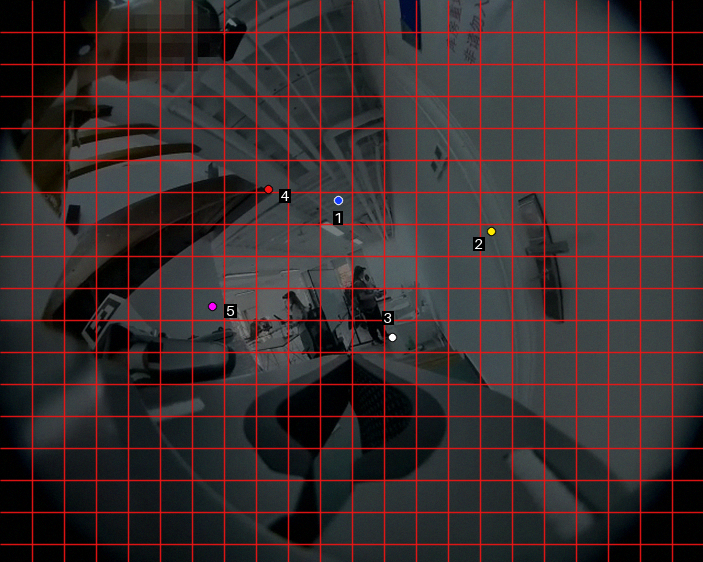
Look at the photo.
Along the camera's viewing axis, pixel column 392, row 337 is 3.2 m out.
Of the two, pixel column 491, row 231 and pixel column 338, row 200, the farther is pixel column 338, row 200.
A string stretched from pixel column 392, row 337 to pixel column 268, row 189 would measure 3.2 m.
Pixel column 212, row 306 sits 1.8 m from the camera.
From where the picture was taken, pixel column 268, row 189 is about 1.6 m away.
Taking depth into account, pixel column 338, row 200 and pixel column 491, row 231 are 2.6 m apart.
